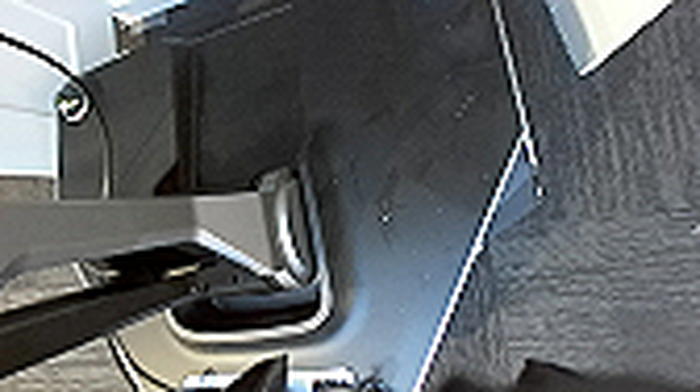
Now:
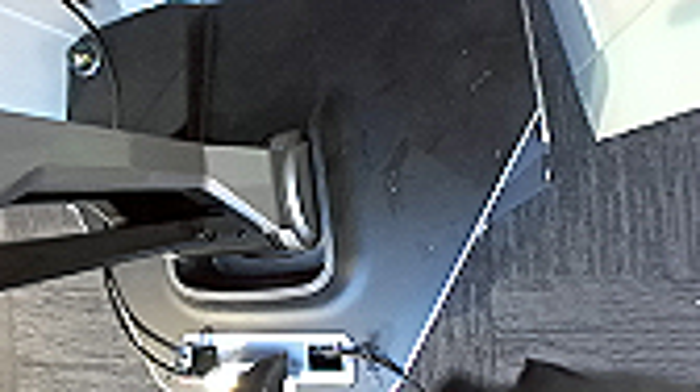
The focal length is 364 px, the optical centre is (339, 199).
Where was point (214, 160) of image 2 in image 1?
[204, 211]
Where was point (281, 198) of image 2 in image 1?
[272, 236]
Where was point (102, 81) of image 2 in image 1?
[90, 126]
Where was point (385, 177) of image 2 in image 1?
[377, 207]
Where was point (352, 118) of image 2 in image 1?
[340, 150]
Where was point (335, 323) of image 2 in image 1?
[337, 358]
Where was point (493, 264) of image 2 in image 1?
[494, 280]
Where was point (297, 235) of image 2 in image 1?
[293, 276]
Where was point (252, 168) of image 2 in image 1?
[242, 214]
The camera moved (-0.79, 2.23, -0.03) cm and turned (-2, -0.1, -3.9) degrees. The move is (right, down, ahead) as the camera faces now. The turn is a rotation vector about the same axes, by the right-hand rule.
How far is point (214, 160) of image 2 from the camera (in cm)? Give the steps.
Match in image 1: (204, 211)
Lens distortion: small
With the camera's turn undone = (204, 211) rotated by (2, 0.1, 3.9) degrees = (205, 189)
Disparity in y = 189 - 160 = 29 px
Pixels from centre = 189 - 199 = -10 px
Depth = (focal length * move down - pixels from centre * move ahead) / disparity = (364 * 2.23 - (-10) * (-0.03)) / 29 = (811.72 - 0.3) / 29 = 811.42 / 29 = 28.0 cm
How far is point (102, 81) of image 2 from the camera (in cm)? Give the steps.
Match in image 1: (90, 126)
Lens distortion: small
With the camera's turn undone = (90, 126) rotated by (2, 0.1, 3.9) degrees = (95, 96)
Disparity in y = 96 - 81 = 15 px
Pixels from centre = 96 - 199 = -103 px
Depth = (focal length * move down - pixels from centre * move ahead) / disparity = (364 * 2.23 - (-103) * (-0.03)) / 15 = (811.72 - 3.09) / 15 = 808.63 / 15 = 53.9 cm
